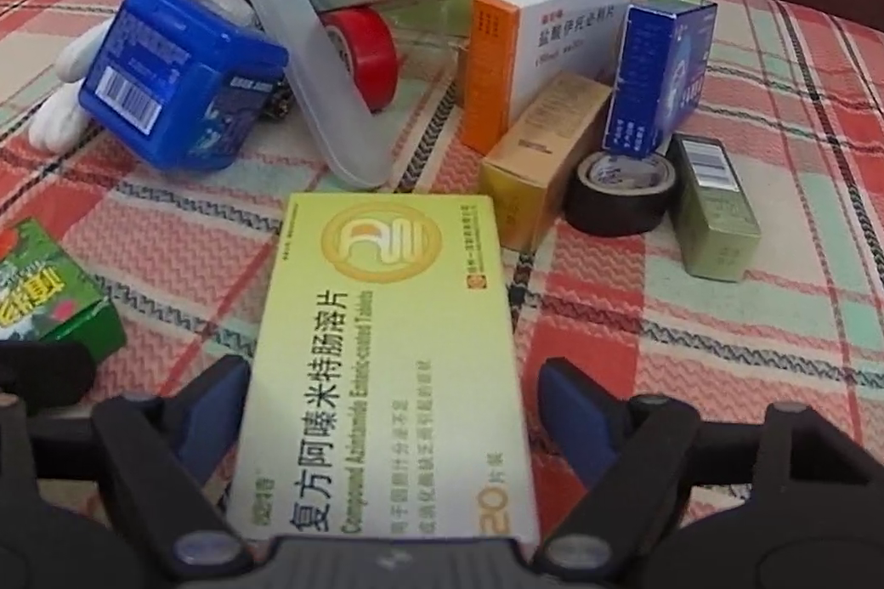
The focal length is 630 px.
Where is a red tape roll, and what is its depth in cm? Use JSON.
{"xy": [362, 58], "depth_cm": 25.7}
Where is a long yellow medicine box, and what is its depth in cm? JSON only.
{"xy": [392, 359], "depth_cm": 15.3}
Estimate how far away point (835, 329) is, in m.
0.183
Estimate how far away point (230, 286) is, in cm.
19.9
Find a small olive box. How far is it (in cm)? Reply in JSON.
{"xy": [715, 206], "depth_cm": 20.0}
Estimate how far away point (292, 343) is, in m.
0.157
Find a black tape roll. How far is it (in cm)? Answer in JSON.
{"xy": [621, 194], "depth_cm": 21.1}
